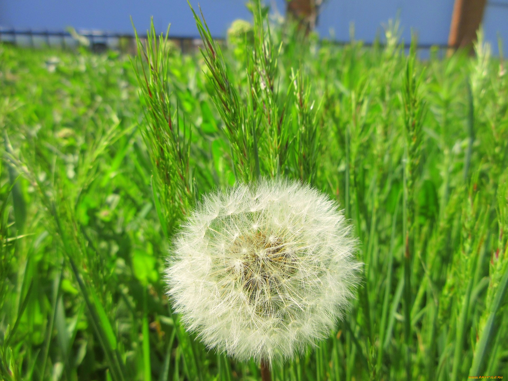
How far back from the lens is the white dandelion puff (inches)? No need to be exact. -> Around 4 inches
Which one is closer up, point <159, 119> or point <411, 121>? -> Point <159, 119>
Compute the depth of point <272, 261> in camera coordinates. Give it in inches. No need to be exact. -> Around 4 inches
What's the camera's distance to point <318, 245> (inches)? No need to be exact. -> Around 4 inches
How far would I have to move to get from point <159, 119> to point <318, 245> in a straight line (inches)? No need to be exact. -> Around 2 inches
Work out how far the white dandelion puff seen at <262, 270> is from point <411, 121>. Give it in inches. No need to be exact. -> Around 2 inches
